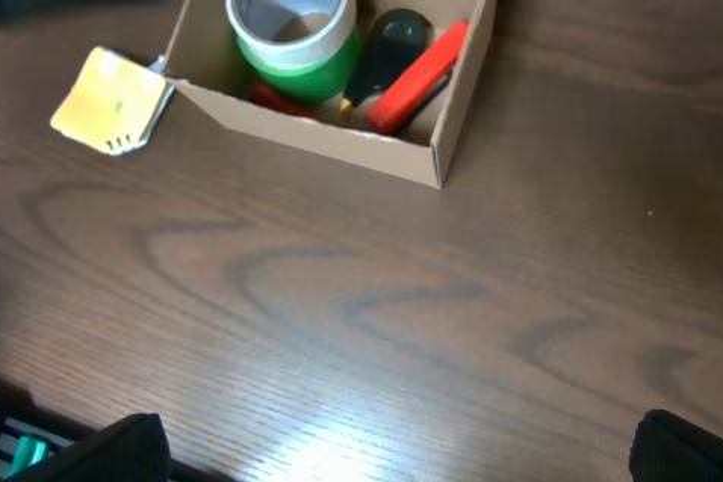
Suppose the box at (211,74) gets nudged to the left in the picture; would it end up more centred?
no
To separate the white tape roll from the gripper, is it good advice to move the white tape roll toward the camera image's right?
no
When the box at (211,74) is dragged toward the photo's centre, which side of it trails, right or left?
left
During a right-to-left gripper sweep in the camera's view, is the white tape roll reached before or after the gripper's present spot?
after
